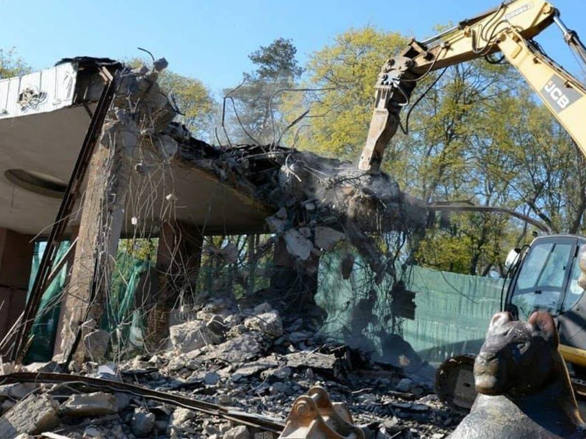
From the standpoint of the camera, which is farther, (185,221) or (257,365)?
(185,221)

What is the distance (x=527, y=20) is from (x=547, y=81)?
1.03m

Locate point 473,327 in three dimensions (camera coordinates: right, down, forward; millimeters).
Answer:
(2986, 1781, 14366)

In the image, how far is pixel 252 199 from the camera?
1279 cm

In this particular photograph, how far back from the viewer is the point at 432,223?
13632mm

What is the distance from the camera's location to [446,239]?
26319mm

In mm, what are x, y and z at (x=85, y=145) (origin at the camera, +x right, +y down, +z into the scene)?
(-2294, -825, 9934)

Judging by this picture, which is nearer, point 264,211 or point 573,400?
point 573,400

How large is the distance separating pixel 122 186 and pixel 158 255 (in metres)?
5.12

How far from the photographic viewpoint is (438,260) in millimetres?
26243

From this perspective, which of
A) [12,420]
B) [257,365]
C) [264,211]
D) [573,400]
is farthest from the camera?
[264,211]

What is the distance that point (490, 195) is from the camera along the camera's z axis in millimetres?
27954

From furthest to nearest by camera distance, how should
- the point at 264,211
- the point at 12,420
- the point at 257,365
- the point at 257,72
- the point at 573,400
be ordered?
the point at 257,72 → the point at 264,211 → the point at 257,365 → the point at 12,420 → the point at 573,400

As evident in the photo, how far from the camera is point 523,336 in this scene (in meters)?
2.05

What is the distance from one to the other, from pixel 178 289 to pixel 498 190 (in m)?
18.8

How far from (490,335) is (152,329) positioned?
11.8m

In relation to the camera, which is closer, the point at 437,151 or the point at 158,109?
the point at 158,109

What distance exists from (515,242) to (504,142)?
3.21 m

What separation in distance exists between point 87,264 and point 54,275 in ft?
1.20

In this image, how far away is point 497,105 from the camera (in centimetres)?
2834

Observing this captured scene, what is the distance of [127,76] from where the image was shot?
32.5 ft

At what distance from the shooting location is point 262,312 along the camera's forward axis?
37.4 feet

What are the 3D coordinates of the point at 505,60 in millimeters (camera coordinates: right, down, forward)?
(2689, -2020, 10972)
